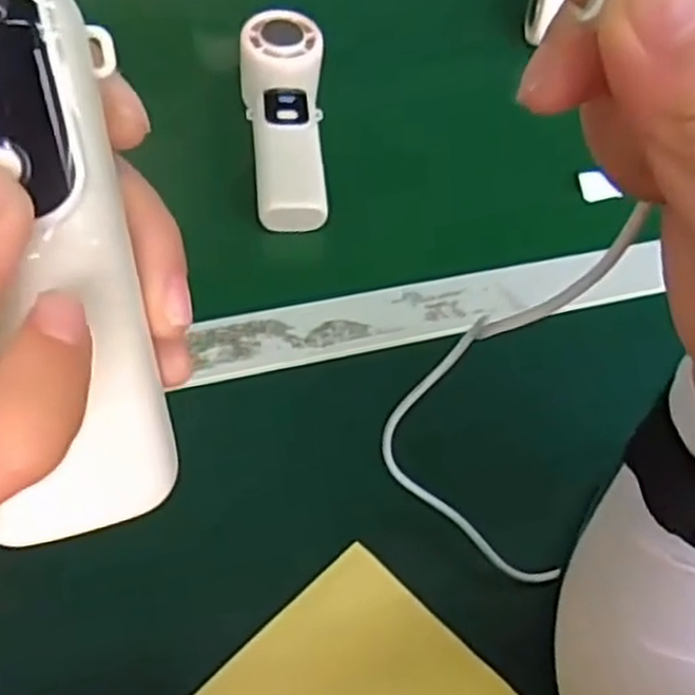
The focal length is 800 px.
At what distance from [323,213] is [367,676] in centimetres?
27.2

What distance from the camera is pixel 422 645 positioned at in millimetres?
341

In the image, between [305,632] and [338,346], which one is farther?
[338,346]

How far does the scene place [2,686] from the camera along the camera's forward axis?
422 mm

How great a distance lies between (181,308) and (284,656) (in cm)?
21.8

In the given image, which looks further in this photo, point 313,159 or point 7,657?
point 313,159

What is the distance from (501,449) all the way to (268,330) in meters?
0.152

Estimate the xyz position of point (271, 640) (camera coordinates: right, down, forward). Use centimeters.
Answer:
(-3.2, 12.2, 33.6)

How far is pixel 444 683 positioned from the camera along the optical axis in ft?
1.106

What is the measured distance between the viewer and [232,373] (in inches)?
17.03

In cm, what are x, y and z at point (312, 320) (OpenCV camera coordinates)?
(-2.0, -1.6, 45.8)

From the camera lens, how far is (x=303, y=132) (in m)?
0.516

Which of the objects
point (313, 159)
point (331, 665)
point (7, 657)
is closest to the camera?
point (331, 665)

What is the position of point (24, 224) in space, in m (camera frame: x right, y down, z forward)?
(-0.051, -0.019, 0.125)

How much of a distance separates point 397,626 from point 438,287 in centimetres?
20.9

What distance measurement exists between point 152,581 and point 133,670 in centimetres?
4.8

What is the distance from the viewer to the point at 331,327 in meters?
0.455

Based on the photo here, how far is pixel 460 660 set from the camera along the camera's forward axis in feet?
1.132

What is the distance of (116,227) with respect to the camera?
14.8 centimetres

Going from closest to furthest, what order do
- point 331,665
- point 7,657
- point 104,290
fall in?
point 104,290, point 331,665, point 7,657

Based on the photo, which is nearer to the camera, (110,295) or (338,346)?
(110,295)

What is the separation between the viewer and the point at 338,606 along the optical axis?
13.54 inches

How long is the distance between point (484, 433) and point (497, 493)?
0.090ft
